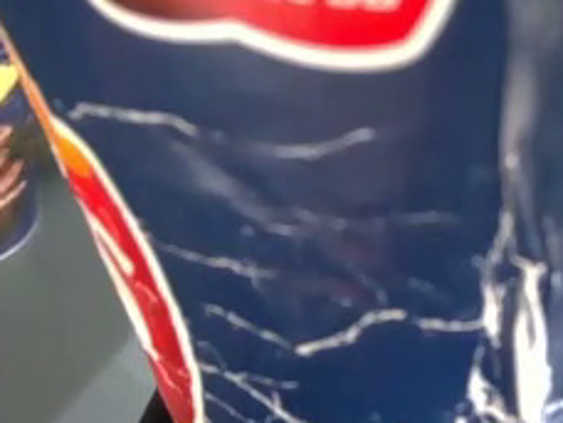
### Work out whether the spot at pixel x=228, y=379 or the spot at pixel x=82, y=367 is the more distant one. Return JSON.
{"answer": "spot at pixel x=82, y=367"}

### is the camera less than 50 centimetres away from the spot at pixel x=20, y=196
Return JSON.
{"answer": true}

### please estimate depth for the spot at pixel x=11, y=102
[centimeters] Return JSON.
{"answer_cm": 27.8}

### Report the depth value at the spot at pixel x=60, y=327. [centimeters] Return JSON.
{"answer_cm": 31.3}

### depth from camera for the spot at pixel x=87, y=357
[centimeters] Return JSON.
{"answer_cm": 30.6}

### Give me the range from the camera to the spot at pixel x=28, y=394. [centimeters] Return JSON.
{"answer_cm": 29.1}

